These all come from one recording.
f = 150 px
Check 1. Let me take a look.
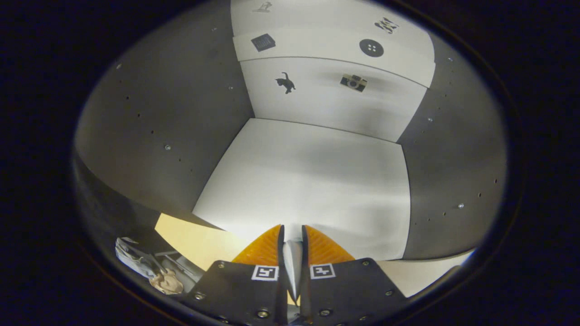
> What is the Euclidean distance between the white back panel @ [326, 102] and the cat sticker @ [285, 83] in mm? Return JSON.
{"estimate_mm": 88}
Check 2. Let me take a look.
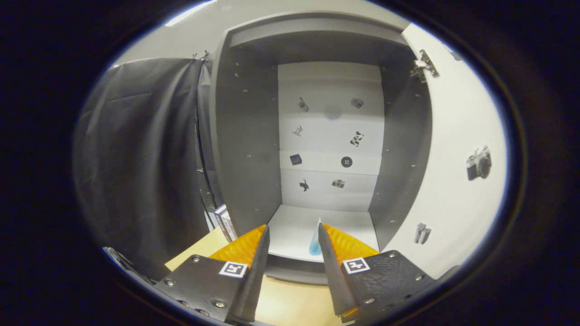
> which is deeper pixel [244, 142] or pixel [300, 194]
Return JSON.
{"estimate": "pixel [300, 194]"}
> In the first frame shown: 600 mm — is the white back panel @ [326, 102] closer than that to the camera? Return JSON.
{"estimate": true}
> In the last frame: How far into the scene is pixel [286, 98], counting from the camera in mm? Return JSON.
{"estimate_mm": 440}
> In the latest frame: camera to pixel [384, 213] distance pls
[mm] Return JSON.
{"estimate_mm": 334}
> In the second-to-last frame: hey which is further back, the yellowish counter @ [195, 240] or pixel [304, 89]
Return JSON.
{"estimate": "yellowish counter @ [195, 240]"}
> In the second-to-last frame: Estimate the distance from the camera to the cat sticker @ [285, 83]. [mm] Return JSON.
{"estimate_mm": 235}
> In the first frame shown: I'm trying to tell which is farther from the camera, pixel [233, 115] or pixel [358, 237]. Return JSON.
{"estimate": "pixel [233, 115]"}
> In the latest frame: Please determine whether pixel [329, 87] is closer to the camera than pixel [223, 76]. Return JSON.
{"estimate": false}
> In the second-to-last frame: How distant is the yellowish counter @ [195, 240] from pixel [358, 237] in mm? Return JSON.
{"estimate_mm": 581}
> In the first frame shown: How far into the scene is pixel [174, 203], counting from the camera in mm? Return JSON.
{"estimate_mm": 154}
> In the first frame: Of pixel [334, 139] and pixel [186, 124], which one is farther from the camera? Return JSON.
{"estimate": "pixel [334, 139]"}
